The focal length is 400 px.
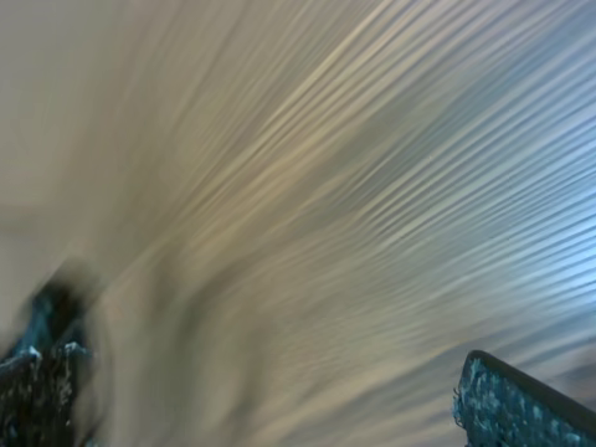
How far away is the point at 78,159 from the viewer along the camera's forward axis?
62.5 cm

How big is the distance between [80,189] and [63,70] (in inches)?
7.56

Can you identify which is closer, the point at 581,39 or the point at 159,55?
the point at 581,39

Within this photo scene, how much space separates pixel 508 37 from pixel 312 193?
11.3 centimetres

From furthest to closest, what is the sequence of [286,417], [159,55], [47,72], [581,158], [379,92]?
[47,72], [159,55], [286,417], [379,92], [581,158]

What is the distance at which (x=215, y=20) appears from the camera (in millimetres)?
332

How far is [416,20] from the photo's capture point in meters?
0.189

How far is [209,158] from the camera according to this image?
1.032 feet

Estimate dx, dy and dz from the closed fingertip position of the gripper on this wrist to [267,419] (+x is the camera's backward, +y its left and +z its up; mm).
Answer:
(-140, 11, -80)

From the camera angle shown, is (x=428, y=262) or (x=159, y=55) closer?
(x=428, y=262)

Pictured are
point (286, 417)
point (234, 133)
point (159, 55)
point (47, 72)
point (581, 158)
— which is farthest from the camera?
point (47, 72)

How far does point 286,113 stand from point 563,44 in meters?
0.145

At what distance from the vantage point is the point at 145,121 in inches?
16.64

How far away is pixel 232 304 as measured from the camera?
0.889 ft

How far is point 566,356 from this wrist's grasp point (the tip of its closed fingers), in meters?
0.103

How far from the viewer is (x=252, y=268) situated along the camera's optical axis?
26.0 cm

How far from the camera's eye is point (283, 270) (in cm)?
23.8

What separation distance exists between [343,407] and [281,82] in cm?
19.2

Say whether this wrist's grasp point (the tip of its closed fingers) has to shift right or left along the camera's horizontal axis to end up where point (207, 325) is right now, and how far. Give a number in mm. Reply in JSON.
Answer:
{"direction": "left", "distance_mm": 59}

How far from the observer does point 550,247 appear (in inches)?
5.60

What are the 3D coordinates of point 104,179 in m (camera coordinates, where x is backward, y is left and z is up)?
(-0.512, 0.254, 0.058)

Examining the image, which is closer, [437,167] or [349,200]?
[437,167]

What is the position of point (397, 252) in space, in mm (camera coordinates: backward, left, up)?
(-184, -44, -13)

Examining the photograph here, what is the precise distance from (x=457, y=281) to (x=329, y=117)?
0.110m

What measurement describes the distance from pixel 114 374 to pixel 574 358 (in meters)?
0.416

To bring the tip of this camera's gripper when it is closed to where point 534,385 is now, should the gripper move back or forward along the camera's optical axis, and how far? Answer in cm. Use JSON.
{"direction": "back", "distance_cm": 1.8}

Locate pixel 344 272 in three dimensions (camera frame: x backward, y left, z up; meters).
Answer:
(-0.205, -0.023, -0.025)
